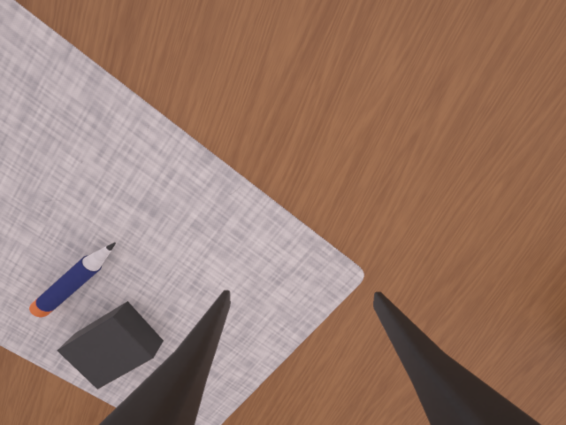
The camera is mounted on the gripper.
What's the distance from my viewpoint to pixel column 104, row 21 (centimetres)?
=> 19.8 centimetres, roughly.
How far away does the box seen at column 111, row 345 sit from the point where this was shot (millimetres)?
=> That's 246 millimetres.
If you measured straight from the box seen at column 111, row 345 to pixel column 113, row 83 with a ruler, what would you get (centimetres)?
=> About 22.6 centimetres, straight-line.
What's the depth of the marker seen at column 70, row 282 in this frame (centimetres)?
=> That's 23.5 centimetres.
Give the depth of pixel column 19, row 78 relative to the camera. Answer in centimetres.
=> Its depth is about 20.7 centimetres.
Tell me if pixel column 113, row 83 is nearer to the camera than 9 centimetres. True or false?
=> false
